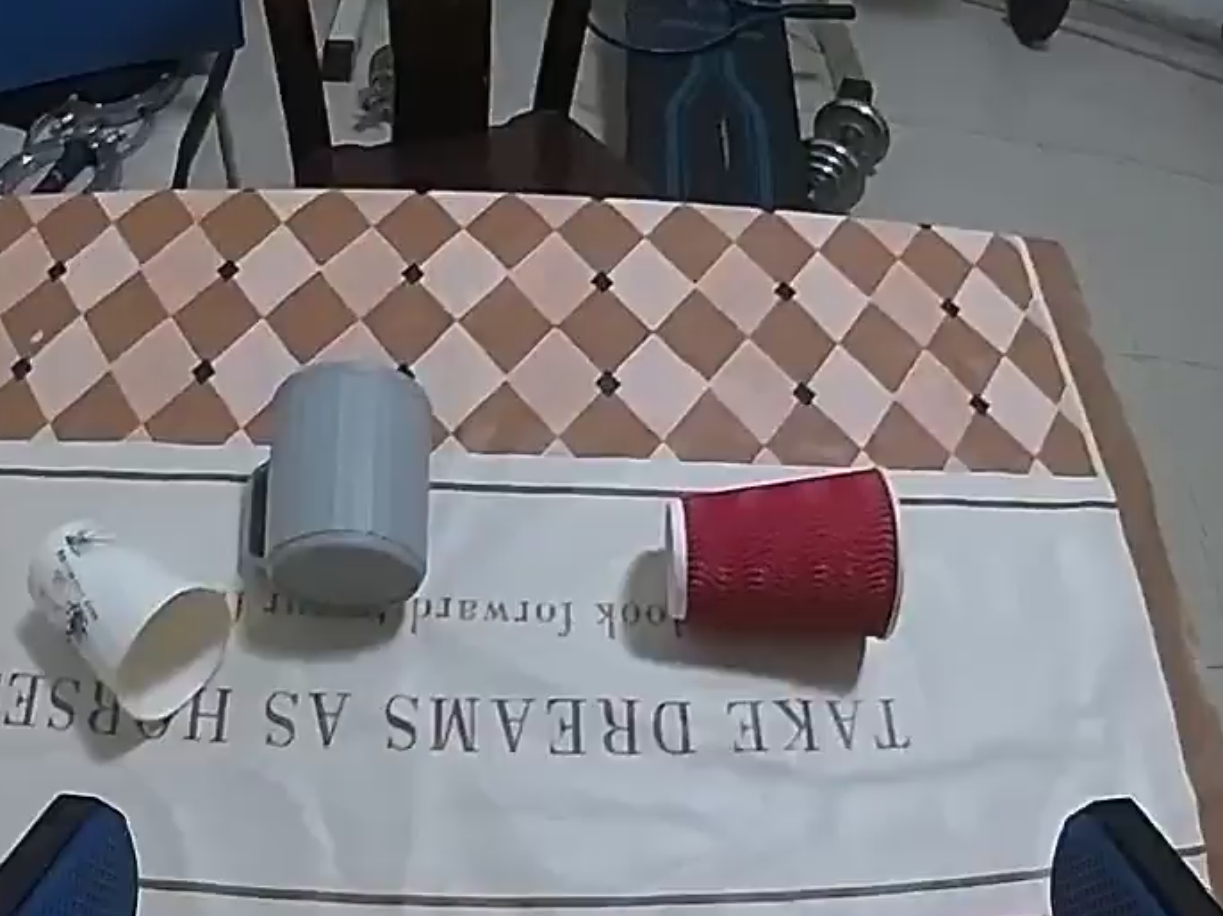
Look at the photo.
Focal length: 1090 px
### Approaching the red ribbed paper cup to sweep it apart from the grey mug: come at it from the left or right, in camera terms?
Left.

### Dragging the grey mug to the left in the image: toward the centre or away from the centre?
Away from the centre.

